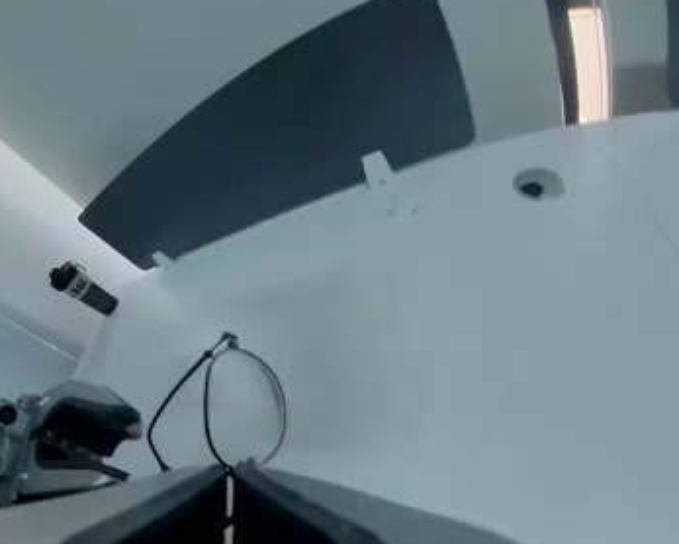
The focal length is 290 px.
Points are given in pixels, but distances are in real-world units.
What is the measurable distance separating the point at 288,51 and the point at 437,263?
0.317 metres

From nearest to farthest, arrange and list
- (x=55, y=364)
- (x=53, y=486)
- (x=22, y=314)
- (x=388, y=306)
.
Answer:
(x=53, y=486) → (x=388, y=306) → (x=22, y=314) → (x=55, y=364)

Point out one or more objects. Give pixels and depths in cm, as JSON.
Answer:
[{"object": "lens", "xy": [243, 404], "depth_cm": 33.1}]

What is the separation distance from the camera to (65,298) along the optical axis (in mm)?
577

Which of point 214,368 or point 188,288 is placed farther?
point 188,288

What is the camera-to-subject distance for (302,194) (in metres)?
0.523

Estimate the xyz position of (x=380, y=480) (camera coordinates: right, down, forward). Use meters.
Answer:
(0.048, 0.182, 0.236)

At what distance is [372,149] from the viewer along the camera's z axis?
0.462 m

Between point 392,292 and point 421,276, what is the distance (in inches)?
1.52

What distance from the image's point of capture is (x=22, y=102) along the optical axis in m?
0.395

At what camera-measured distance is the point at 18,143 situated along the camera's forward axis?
45.5cm

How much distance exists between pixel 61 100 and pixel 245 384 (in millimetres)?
725

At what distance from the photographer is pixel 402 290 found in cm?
36.1

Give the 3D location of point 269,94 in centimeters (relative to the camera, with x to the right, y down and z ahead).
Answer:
(-8.2, -25.0, 38.6)

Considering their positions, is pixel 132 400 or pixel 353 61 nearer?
pixel 353 61

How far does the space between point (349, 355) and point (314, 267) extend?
15.6cm

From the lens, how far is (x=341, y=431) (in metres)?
0.276

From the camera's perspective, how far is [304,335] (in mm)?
369
